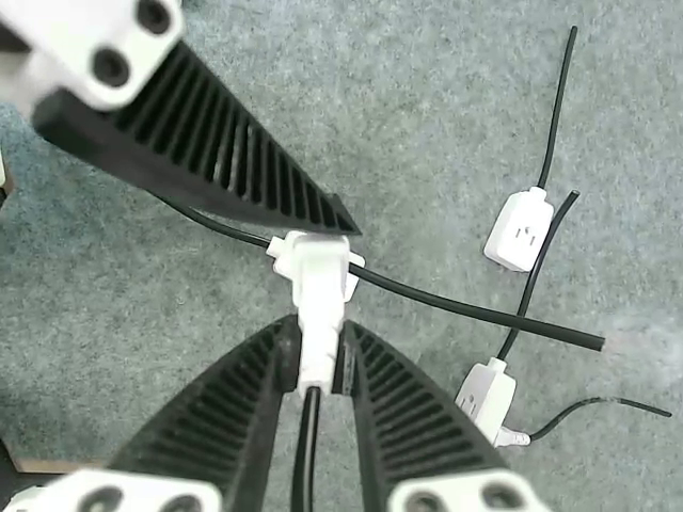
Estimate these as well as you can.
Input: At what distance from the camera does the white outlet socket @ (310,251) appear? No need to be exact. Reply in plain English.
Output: Estimated at 130 millimetres.
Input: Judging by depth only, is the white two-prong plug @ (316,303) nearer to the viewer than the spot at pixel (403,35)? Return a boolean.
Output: true
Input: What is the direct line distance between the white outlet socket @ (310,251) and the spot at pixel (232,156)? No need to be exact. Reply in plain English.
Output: Best guess: 45 millimetres.
